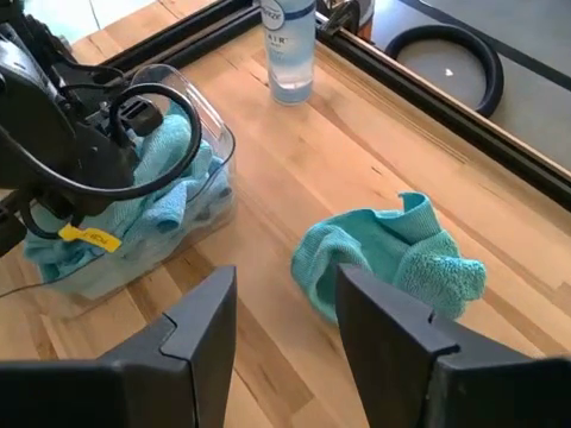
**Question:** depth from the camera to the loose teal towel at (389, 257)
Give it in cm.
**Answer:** 34.1 cm

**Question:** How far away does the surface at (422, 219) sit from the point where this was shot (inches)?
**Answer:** 13.1 in

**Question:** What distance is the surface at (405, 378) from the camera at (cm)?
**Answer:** 6.9 cm

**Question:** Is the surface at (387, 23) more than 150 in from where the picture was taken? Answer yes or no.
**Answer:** No

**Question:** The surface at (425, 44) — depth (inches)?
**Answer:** 73.2 in

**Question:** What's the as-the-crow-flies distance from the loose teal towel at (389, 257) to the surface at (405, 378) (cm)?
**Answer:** 28.1 cm

